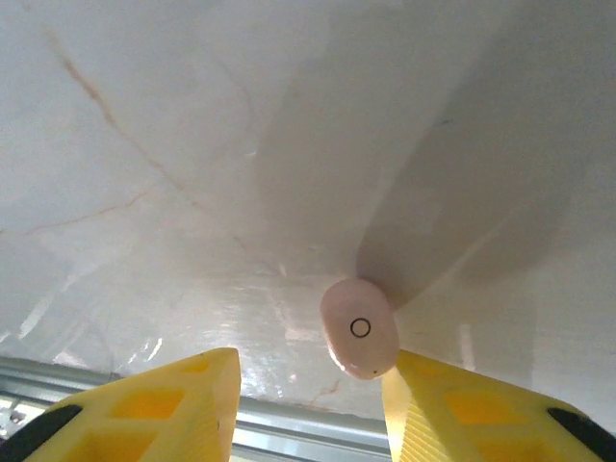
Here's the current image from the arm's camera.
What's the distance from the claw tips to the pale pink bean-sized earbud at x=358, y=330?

0.022 m

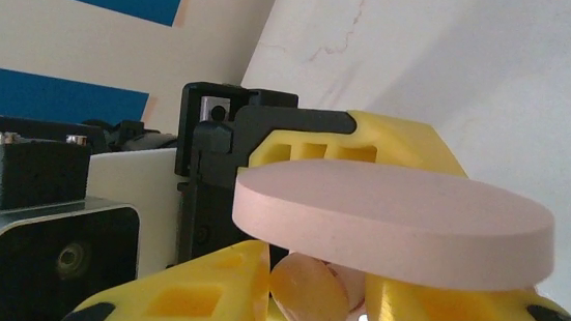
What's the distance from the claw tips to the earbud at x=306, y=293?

0.008 m

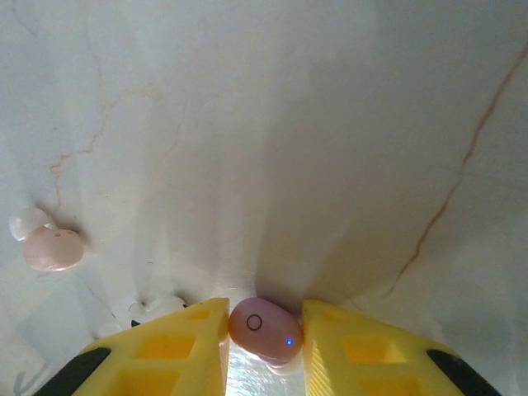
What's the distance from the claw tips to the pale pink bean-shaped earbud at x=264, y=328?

0.006 m

